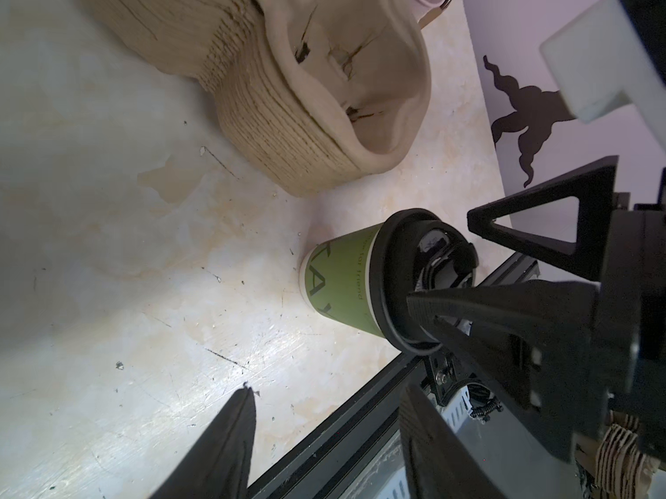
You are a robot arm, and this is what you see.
the spot at pixel column 545, row 380 distance from lens (centimeters): 10.8
camera range to the green-sided paper cup located at column 339, row 287 (centimeters): 21.0
depth to the spot at pixel column 36, row 190 (centimeters): 16.0
dist the spot at pixel column 397, row 90 to the green-sided paper cup located at column 339, row 287 (centimeters): 13.1
distance between the spot at pixel column 5, row 195 and the spot at pixel column 120, row 95 (centimeters): 8.4
the spot at pixel column 120, row 95 observed depth (centimeters): 18.6
the spot at pixel column 351, row 260 camera distance (centimeters): 20.0
spatial distance the spot at pixel column 351, row 260 to the spot at pixel column 36, row 190 (centimeters): 18.7
